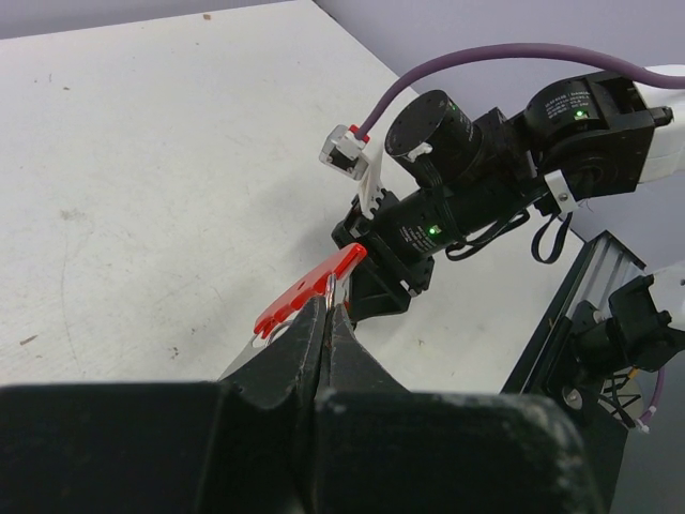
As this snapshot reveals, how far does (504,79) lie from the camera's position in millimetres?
732

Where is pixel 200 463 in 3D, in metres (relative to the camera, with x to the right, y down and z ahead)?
(-0.011, 0.016, 0.033)

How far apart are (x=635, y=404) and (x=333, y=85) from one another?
0.645 metres

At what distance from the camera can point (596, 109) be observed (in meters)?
0.271

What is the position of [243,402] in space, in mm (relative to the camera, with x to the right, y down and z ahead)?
(-9, 13, 40)

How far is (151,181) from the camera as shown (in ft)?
1.514

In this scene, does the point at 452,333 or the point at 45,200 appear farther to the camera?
the point at 452,333

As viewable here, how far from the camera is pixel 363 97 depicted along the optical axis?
707mm

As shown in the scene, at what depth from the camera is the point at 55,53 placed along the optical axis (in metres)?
0.507

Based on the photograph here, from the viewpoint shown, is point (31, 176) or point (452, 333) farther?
point (452, 333)

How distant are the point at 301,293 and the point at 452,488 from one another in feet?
0.693

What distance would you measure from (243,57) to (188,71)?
0.333 feet

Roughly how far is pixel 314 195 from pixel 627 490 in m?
0.509

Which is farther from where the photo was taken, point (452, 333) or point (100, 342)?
point (452, 333)

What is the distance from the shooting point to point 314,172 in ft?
1.854

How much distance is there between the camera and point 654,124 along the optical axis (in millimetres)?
257

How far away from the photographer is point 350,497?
2.9 cm

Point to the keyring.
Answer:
(310, 287)
